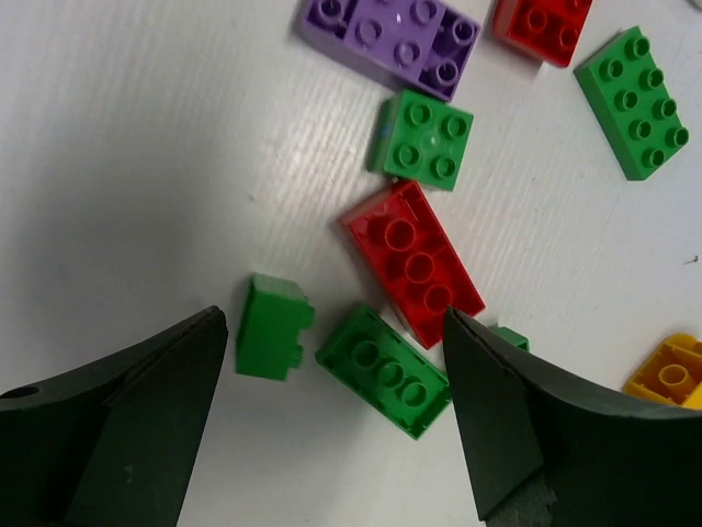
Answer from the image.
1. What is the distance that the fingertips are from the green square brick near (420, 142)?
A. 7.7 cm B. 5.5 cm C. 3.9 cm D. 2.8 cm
A. 7.7 cm
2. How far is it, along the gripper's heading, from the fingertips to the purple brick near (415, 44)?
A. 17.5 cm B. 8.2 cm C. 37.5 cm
B. 8.2 cm
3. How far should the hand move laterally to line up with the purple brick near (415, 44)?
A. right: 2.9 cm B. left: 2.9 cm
A. right: 2.9 cm
